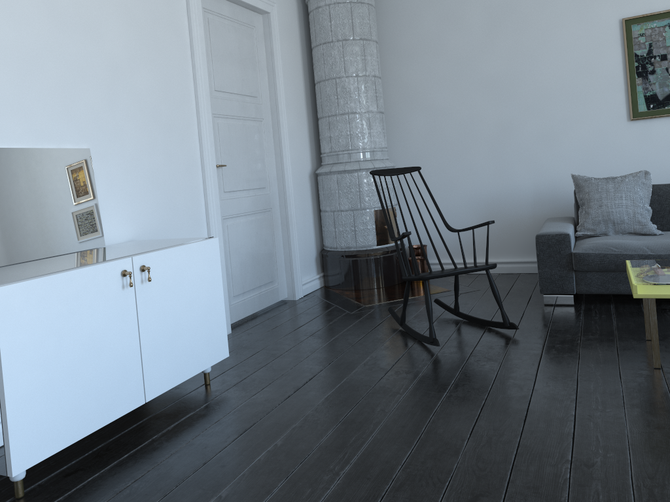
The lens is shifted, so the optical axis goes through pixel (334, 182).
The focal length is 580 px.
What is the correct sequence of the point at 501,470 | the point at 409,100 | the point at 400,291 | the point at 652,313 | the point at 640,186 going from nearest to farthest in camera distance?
1. the point at 501,470
2. the point at 652,313
3. the point at 640,186
4. the point at 400,291
5. the point at 409,100

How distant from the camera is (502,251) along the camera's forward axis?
199 inches

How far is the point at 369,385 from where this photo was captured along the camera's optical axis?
8.82ft

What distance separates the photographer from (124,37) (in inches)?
126

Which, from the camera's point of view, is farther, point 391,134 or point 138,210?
point 391,134

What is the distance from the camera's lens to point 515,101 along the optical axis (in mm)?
4951

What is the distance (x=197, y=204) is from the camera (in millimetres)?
3683

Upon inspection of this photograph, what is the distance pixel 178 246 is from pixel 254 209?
1.73 meters

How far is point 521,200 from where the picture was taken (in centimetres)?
497

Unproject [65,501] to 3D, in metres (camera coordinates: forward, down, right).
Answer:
(1.91, 1.06, -0.89)

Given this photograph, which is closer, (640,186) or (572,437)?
(572,437)

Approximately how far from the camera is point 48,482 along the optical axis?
204cm

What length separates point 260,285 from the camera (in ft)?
14.4

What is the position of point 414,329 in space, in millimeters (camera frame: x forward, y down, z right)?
(3560, 908, 491)

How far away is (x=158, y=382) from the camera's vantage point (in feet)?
8.09

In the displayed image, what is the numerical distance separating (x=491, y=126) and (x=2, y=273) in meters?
4.74

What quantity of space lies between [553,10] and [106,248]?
512 centimetres

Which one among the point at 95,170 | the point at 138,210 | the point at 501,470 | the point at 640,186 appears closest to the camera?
the point at 501,470

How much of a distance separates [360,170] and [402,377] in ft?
7.78

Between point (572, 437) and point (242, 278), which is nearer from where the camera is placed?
point (572, 437)

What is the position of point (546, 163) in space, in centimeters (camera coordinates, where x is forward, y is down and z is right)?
(487, -16, 179)

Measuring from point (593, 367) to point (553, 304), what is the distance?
1.19 m

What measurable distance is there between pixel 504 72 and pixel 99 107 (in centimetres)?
338
